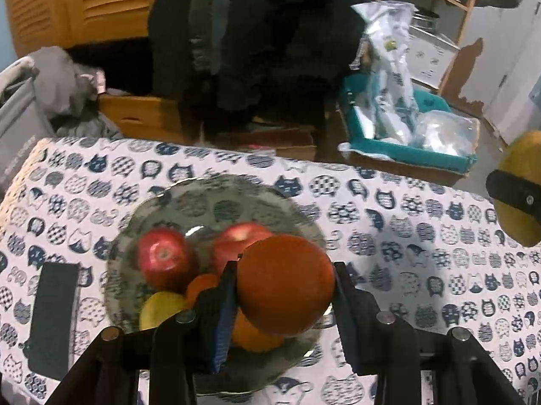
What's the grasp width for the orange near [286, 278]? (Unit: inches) Approximately 1.5 in
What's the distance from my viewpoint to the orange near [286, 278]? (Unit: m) Approximately 0.094 m
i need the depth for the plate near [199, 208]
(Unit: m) Approximately 0.337 m
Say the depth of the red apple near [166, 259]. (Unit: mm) Approximately 238 mm
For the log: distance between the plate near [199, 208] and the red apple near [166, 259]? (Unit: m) Approximately 0.111 m
